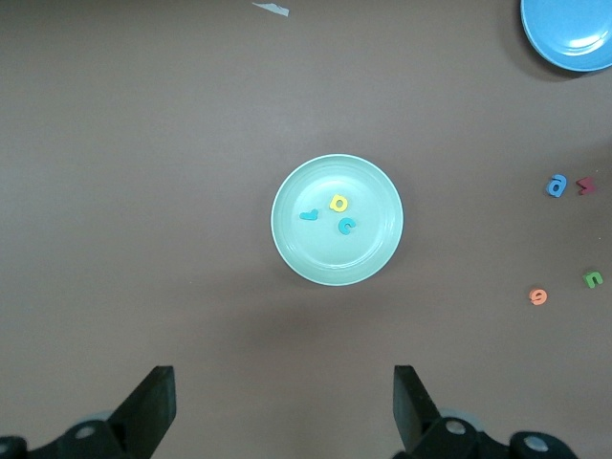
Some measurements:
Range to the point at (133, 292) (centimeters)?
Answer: 58.3 centimeters
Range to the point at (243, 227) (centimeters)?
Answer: 57.6 centimeters
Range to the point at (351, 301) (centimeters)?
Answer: 59.6 centimeters
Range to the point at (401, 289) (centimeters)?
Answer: 59.7 centimeters
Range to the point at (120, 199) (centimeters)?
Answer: 56.4 centimeters
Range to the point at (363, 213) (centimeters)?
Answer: 57.2 centimeters
